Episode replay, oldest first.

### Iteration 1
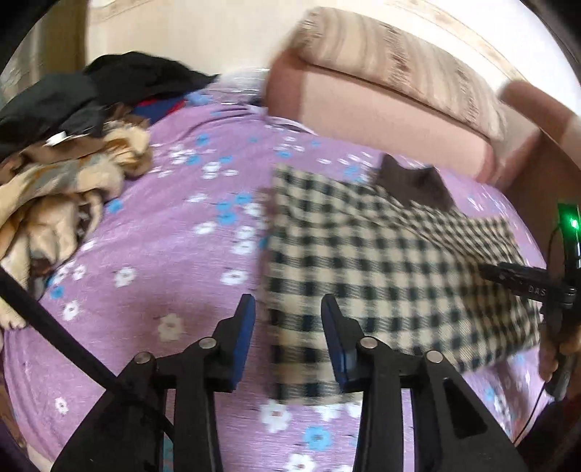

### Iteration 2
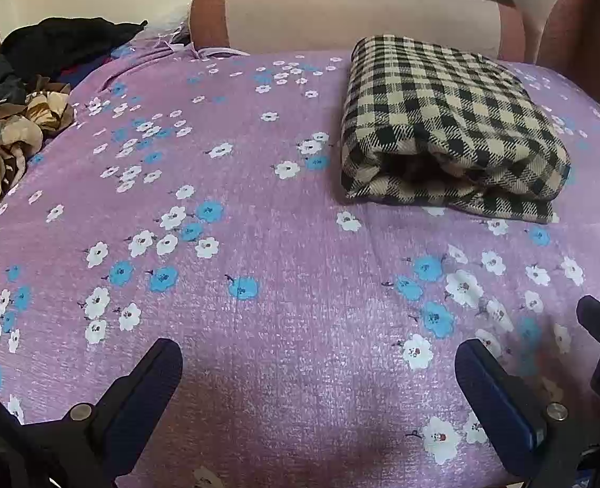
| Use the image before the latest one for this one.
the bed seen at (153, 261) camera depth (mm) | 206 |
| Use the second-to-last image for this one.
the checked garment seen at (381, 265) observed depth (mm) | 214 |
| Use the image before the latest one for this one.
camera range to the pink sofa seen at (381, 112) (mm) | 471 |
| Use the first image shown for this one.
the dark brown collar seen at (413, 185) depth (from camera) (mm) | 378 |
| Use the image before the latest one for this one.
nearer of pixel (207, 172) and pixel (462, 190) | pixel (207, 172) |
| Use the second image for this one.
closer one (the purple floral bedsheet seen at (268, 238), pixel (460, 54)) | purple floral bedsheet seen at (268, 238) |
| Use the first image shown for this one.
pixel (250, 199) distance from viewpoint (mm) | 294 |
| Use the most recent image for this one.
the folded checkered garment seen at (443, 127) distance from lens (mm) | 216 |
